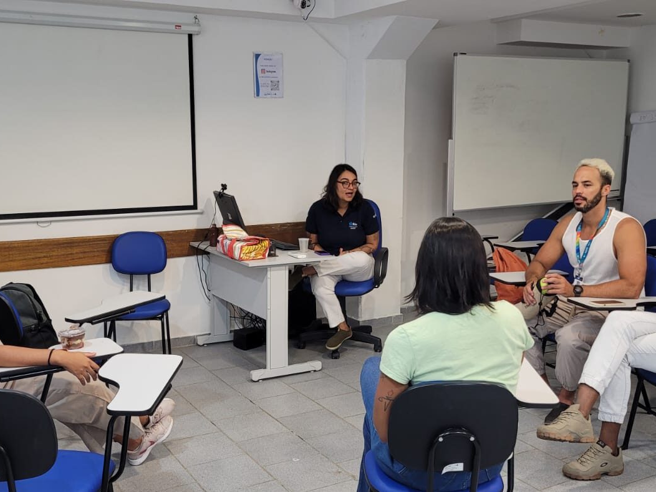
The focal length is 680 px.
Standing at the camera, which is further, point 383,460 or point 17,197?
point 17,197

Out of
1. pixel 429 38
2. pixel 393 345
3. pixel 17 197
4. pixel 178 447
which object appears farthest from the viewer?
pixel 429 38

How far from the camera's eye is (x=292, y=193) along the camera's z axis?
16.2 feet

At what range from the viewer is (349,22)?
15.7ft

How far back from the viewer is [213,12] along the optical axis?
4.35 metres

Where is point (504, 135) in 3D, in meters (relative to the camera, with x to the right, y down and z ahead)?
(1.42, -0.89, 5.59)

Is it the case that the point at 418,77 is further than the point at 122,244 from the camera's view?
Yes

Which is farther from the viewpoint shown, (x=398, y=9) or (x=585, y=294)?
(x=398, y=9)

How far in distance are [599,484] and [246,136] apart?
305cm

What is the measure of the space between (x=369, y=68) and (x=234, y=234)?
5.43 feet

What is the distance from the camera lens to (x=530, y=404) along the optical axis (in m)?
1.90

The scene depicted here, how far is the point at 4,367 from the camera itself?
214cm

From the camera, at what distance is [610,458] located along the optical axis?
9.37 feet

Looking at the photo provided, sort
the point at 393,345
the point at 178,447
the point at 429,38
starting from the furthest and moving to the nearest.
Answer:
1. the point at 429,38
2. the point at 178,447
3. the point at 393,345

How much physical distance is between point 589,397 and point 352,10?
282 cm

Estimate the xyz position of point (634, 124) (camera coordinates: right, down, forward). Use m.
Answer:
(2.72, -1.08, 6.20)

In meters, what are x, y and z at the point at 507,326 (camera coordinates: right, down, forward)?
(0.47, 0.21, 1.82)

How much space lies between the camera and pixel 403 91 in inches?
197

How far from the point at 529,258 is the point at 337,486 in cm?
335

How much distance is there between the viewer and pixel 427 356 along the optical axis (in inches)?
68.3

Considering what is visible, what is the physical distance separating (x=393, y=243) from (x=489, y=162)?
110 centimetres

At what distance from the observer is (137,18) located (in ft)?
13.8

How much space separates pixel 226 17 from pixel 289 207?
137cm
